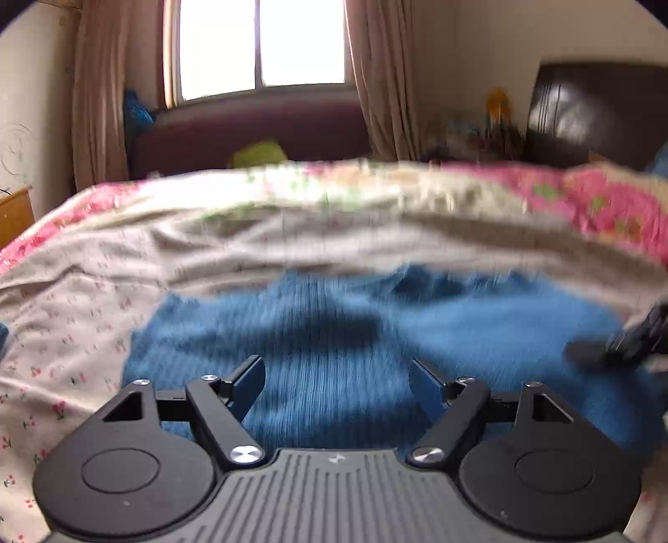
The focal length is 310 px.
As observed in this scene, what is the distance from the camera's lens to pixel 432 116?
5.758 feet

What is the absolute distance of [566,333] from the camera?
0.187m

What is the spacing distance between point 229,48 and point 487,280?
8.269 ft

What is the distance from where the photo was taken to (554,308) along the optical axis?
0.725 feet

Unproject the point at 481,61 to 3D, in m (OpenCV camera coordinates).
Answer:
(0.898, -1.406, 1.373)

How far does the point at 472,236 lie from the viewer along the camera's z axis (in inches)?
16.42

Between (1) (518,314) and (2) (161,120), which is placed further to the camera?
(2) (161,120)

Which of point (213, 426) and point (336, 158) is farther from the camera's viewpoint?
point (336, 158)

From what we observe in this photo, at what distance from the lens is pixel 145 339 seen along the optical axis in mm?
189

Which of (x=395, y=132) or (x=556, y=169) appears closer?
(x=556, y=169)

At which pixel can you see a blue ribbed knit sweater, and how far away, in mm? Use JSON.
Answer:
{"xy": [334, 334], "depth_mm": 197}

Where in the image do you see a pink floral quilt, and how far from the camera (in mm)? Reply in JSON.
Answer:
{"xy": [585, 197], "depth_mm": 563}

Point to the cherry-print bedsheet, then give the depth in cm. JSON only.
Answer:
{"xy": [74, 334], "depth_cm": 21.7}

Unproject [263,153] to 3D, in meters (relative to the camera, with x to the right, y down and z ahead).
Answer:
(-0.439, -0.824, 1.728)

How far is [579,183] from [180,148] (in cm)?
217.3

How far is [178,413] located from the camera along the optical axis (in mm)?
87

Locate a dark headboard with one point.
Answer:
(593,112)

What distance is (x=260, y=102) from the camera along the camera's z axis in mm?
1826

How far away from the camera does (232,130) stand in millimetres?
1780

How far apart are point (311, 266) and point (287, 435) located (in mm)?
203

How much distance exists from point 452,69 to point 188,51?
197.1 centimetres
